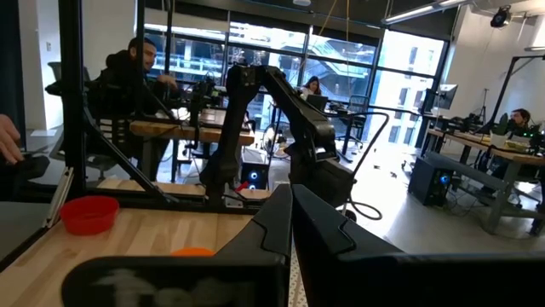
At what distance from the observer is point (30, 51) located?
324.7 centimetres

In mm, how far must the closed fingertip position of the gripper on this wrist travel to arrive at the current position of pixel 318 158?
413

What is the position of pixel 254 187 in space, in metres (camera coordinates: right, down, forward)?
(-0.148, 0.314, 2.498)

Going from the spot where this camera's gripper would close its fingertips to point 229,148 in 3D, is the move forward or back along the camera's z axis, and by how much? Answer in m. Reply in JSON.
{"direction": "forward", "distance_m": 0.636}

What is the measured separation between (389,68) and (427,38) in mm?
808

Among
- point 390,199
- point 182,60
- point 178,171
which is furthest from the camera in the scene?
point 182,60

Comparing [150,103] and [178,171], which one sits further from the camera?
[178,171]

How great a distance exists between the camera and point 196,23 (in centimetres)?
439.2

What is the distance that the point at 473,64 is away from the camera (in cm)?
456.2

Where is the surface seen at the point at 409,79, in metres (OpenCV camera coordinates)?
(2.465, -1.286, 4.910)

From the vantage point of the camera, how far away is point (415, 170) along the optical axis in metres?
3.595

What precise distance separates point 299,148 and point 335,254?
48.2 cm

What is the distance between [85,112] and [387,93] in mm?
5079

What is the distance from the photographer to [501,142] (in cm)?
285.5

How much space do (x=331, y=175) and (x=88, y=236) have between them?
0.548 m

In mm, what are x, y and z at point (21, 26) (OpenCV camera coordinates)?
(-2859, -1445, 3161)

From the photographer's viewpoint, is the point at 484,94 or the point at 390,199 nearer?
the point at 390,199

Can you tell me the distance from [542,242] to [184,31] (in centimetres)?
531.3

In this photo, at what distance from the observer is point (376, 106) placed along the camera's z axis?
4.995m

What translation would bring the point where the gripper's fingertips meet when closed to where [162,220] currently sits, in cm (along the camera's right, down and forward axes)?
(-29.3, 15.9, 61.2)

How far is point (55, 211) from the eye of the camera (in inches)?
25.42

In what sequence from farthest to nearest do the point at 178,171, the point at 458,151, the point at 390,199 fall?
the point at 458,151 → the point at 390,199 → the point at 178,171

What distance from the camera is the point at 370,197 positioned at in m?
3.389

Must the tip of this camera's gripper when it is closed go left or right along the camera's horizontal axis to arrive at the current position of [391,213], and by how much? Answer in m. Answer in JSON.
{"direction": "right", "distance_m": 1.304}

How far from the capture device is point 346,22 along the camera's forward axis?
4.632m

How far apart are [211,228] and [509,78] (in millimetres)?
5278
